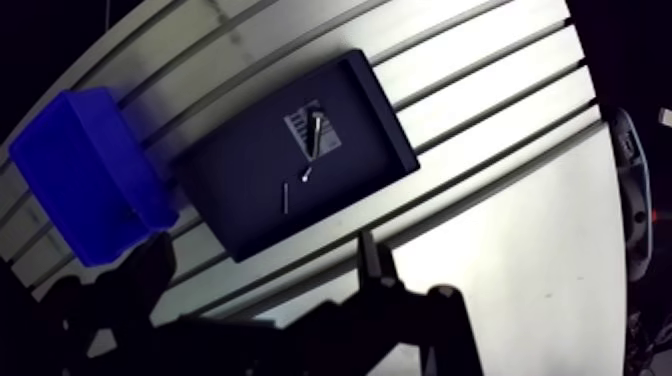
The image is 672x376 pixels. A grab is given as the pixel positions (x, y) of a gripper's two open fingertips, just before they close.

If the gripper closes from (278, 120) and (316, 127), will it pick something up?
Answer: No

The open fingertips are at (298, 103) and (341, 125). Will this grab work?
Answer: Yes

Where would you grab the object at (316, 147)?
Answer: [[298, 116], [337, 120]]

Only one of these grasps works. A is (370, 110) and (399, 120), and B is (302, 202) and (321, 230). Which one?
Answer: B

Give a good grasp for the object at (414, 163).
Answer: [[317, 199], [330, 220]]

